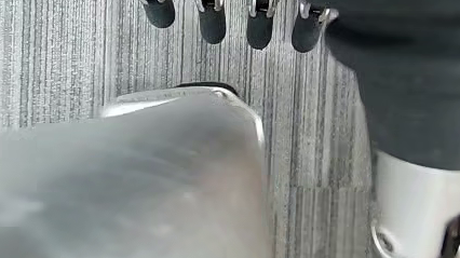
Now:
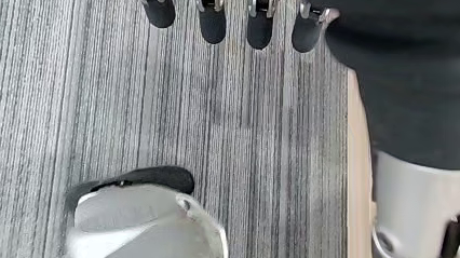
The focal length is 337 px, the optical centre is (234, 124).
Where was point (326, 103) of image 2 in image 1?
hidden
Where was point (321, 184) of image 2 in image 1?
hidden
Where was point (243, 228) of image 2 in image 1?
[288, 143]
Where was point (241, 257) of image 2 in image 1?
[285, 170]
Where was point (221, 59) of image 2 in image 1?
out of view
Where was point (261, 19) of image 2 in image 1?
on the gripper
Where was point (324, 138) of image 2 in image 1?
hidden
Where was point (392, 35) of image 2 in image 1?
on the gripper
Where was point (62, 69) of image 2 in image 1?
out of view
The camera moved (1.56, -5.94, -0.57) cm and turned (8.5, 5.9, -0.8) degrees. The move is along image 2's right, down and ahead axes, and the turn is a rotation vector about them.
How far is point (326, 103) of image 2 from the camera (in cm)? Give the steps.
Match in image 1: hidden, so can't triangulate
Depth by eye ≈ 65.0 cm
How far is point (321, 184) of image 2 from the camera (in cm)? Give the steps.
Match in image 1: hidden, so can't triangulate
Depth by eye ≈ 63.1 cm
